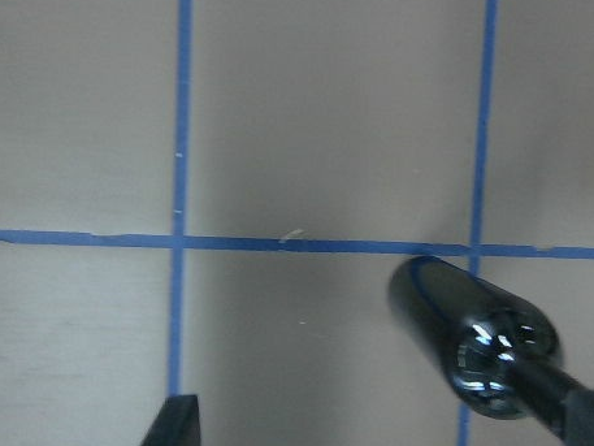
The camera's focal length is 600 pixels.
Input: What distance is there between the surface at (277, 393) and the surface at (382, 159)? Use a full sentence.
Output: The vector from the surface at (277, 393) to the surface at (382, 159) has a length of 20.7 centimetres.
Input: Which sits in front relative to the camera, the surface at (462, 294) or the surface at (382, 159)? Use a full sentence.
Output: Checking the surface at (462, 294) against the surface at (382, 159), the one with less depth is the surface at (462, 294).
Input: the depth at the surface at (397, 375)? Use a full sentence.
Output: The range from the camera to the surface at (397, 375) is 50.4 centimetres.
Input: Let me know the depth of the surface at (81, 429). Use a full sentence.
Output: Seen from the camera, the surface at (81, 429) lies at a depth of 48.4 centimetres.
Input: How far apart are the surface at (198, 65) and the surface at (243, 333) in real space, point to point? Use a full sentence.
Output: Measured in 3D, the distance from the surface at (198, 65) to the surface at (243, 333) is 21.2 centimetres.
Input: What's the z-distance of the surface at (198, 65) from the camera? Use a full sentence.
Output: The range from the camera to the surface at (198, 65) is 45.7 centimetres.
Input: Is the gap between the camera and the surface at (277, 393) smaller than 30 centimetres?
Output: no
